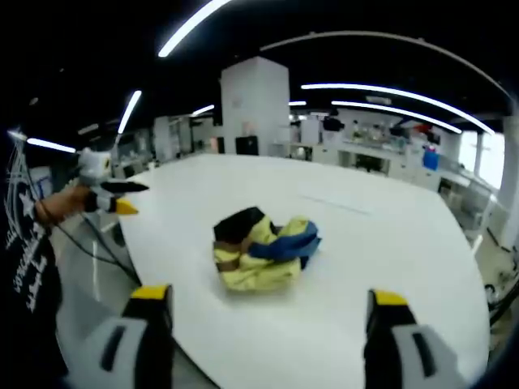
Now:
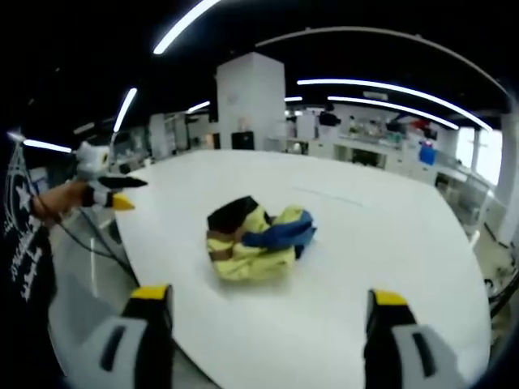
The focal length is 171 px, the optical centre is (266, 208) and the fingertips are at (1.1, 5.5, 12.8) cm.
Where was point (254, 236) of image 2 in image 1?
[260, 247]
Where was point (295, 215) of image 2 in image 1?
[300, 227]
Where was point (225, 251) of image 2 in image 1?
[231, 262]
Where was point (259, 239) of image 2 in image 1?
[265, 250]
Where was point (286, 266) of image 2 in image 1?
[292, 277]
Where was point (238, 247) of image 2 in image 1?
[245, 258]
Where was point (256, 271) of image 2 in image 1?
[263, 281]
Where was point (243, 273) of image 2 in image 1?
[250, 284]
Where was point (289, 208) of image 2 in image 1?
[295, 219]
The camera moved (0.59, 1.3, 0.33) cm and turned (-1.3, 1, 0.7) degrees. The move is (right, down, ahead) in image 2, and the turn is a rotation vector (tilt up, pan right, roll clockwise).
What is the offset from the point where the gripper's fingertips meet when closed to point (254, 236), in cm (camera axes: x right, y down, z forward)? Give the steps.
Same point in image 1: (260, 247)
Lens distortion: small
Without the rotation = (260, 247) rotated by (1.3, -1, -0.7) degrees = (257, 243)
Disparity in y = 243 - 236 = 7 px, too small to triangulate
Estimated depth ≈ 28.7 cm
Right of the camera = (x - centre x) × depth / focal length = (254 - 266) × 28.7 / 171 = -2.0 cm
Down from the camera = (y - centre y) × depth / focal length = (236 - 208) × 28.7 / 171 = 4.7 cm
Offset = (right, down, depth) - fingertips = (-2.0, 4.7, 28.7) - (1.1, 5.5, 12.8) = (-3.1, -0.8, 15.9) cm
Between the fingers? no
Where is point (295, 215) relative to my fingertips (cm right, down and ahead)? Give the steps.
Same point in image 1: (300, 227)
Lens distortion: small
Without the rotation = (300, 227) rotated by (1.3, -1, -0.7) degrees = (297, 223)
Disparity in y = 223 - 215 = 8 px, too small to triangulate
Estimated depth ≈ 32.3 cm
Right of the camera = (x - centre x) × depth / focal length = (295 - 266) × 32.3 / 171 = 5.5 cm
Down from the camera = (y - centre y) × depth / focal length = (215 - 208) × 32.3 / 171 = 1.3 cm
Offset = (right, down, depth) - fingertips = (5.5, 1.3, 32.3) - (1.1, 5.5, 12.8) = (4.4, -4.2, 19.5) cm
Between the fingers? no
